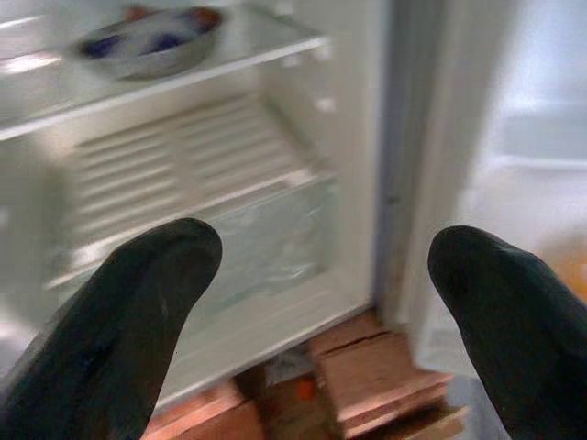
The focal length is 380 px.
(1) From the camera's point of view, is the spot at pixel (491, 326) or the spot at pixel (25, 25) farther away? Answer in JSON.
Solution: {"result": "spot at pixel (25, 25)"}
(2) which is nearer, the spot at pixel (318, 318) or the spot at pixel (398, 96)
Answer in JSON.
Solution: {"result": "spot at pixel (398, 96)"}
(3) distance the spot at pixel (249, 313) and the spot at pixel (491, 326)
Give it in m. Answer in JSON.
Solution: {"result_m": 0.629}
